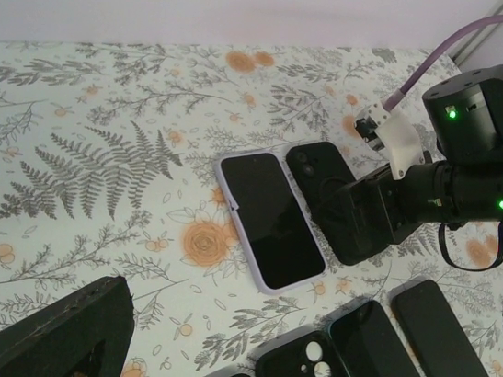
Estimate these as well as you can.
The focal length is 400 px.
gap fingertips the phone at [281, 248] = 30.0 centimeters
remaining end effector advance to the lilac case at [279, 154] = 35.8 centimeters
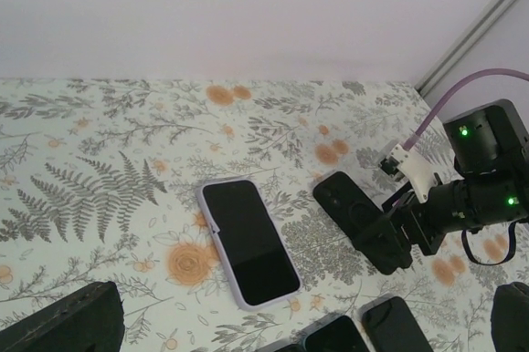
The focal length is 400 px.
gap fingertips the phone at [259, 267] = 33.4 centimeters
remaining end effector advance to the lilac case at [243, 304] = 22.0 centimeters
